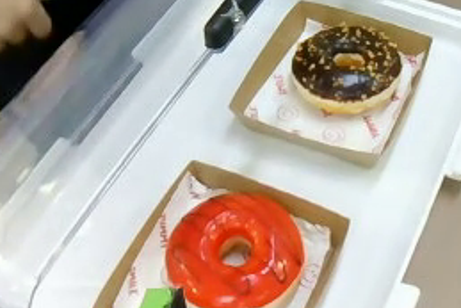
To keep the donut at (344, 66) in the shot while discarding one half, left or right, which half goes?
Left.
Suppose a half-photo thumbnail must exclude the donut. Which half, left or right, should it show?
Left.
